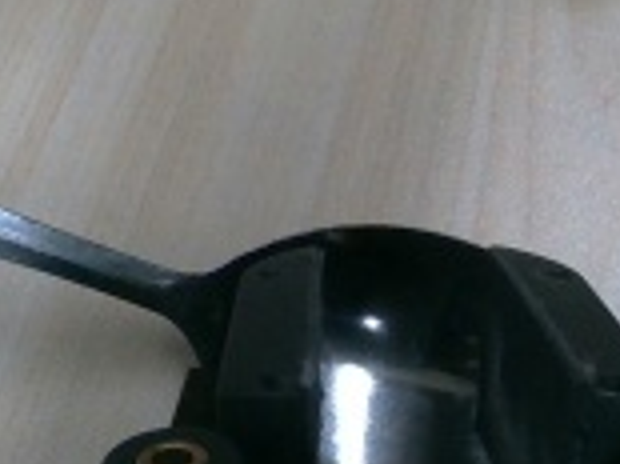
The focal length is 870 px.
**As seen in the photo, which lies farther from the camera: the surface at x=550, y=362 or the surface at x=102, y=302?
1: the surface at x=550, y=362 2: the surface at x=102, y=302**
2: the surface at x=102, y=302

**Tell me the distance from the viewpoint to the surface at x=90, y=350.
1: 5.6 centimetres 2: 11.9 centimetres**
2: 11.9 centimetres

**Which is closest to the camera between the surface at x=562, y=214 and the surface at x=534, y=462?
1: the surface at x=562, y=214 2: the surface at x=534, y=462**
2: the surface at x=534, y=462

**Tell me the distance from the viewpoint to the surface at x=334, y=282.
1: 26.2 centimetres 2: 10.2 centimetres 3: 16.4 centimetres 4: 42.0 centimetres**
2: 10.2 centimetres

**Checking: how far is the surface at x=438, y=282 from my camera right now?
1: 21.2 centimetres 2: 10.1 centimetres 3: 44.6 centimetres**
2: 10.1 centimetres

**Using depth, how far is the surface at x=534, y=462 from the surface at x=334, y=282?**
3.3 centimetres.

